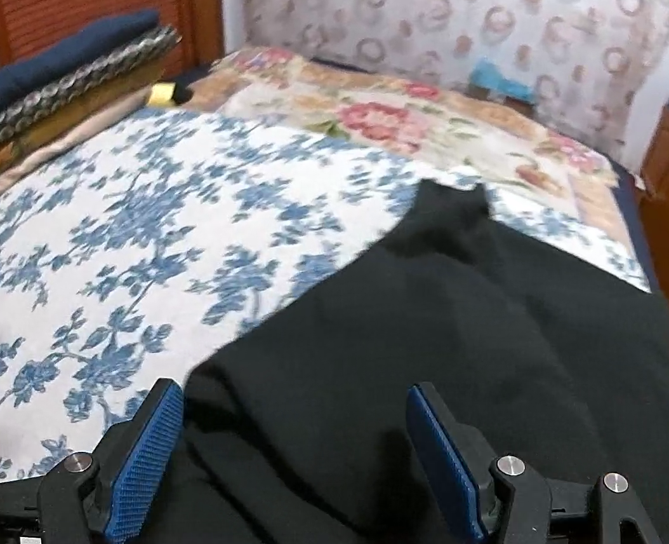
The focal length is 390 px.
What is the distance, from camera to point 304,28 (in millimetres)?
1834

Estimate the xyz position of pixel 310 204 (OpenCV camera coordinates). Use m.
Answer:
(-0.017, -0.047, 0.269)

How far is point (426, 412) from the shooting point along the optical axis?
9.6cm

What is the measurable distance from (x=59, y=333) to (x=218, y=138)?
0.743ft

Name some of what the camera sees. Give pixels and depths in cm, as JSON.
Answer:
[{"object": "black garment", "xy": [463, 344], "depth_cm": 15.2}]

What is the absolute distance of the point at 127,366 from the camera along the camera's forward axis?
16.8 centimetres

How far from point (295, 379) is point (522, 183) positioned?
3.020 feet

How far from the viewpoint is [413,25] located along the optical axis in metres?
1.642

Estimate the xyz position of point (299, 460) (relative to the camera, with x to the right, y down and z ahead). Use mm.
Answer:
(-11, 64, 121)

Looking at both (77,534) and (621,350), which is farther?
(621,350)

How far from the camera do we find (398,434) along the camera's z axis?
12.9cm

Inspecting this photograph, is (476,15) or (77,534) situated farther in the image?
(476,15)

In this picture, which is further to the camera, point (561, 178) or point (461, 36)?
point (461, 36)

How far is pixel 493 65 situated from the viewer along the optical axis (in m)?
1.621

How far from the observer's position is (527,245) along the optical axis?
0.789 feet

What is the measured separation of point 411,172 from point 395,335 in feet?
0.635

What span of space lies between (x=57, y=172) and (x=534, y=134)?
1267 millimetres

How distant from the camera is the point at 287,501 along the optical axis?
11.7 cm
